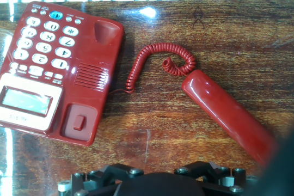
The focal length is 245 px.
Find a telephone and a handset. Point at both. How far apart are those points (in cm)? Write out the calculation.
Telephone: at (52, 70), depth: about 37.6 cm
Handset: at (226, 117), depth: about 38.8 cm
Offset across the image: about 27.8 cm
Depth offset = 38.8 - 37.6 = 1.2 cm
Distance = sqrt(offset across the image^2 + depth offset^2) = sqrt(27.8^2 + 1.2^2) = 27.8 cm
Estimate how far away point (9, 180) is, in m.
0.417
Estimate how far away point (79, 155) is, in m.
0.419
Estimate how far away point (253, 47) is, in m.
0.425
